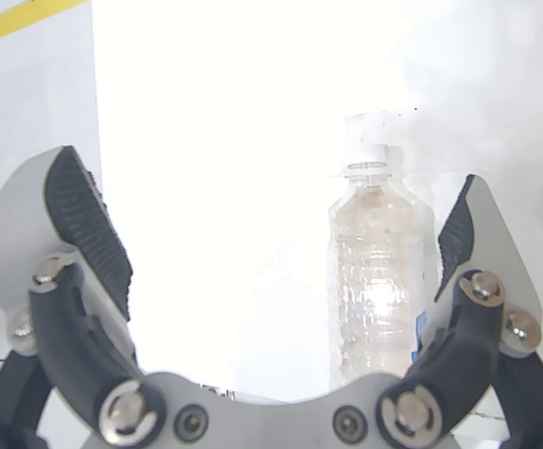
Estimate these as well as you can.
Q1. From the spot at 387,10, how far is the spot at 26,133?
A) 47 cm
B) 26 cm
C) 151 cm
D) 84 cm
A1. C

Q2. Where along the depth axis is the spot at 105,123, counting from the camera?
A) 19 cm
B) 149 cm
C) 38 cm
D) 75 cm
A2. C

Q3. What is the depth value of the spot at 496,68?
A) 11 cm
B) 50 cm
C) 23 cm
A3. C

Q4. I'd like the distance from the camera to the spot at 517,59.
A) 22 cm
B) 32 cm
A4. A

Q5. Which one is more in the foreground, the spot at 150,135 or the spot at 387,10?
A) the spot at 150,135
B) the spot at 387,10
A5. B

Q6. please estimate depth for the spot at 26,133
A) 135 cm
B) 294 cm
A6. A

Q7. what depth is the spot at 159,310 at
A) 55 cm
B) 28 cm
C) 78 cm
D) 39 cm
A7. D

